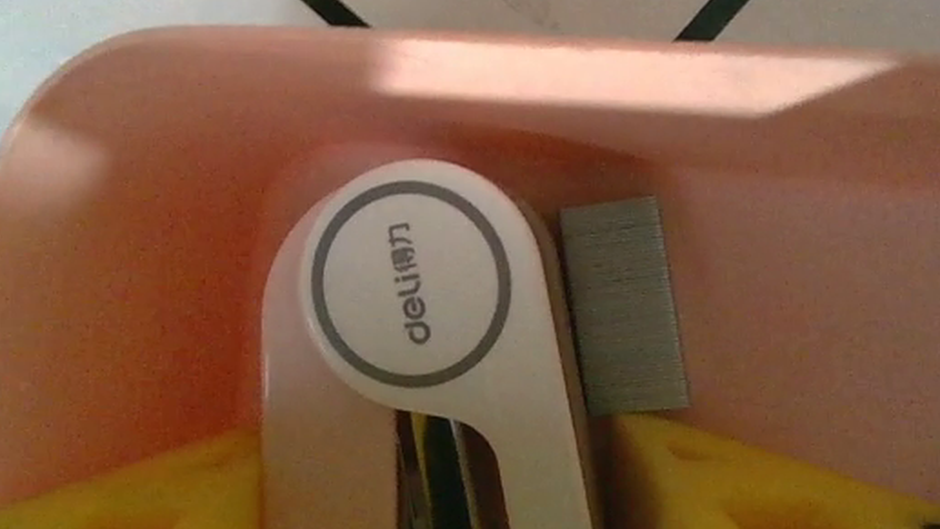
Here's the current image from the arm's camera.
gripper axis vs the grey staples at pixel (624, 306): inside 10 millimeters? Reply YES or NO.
NO.
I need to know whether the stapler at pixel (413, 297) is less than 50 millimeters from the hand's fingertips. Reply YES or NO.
YES.
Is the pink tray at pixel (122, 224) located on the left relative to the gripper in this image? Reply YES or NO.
YES.
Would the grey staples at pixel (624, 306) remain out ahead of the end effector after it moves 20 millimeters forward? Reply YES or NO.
NO.
